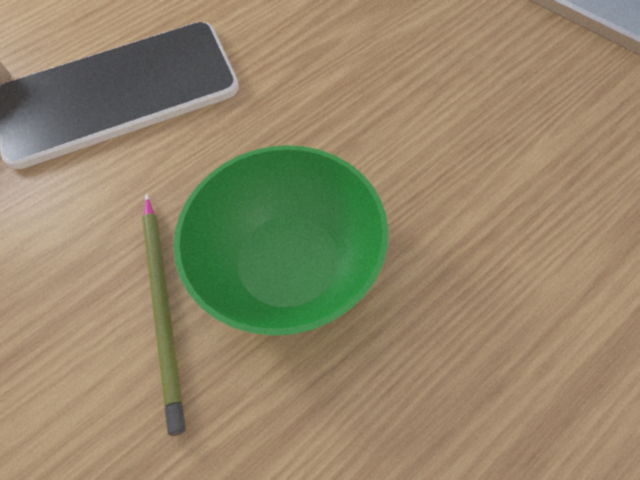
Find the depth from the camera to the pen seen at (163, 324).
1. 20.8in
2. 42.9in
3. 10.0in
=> 3.
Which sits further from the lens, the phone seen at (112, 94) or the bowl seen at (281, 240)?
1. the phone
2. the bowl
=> 1.
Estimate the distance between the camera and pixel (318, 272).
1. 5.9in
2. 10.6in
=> 2.
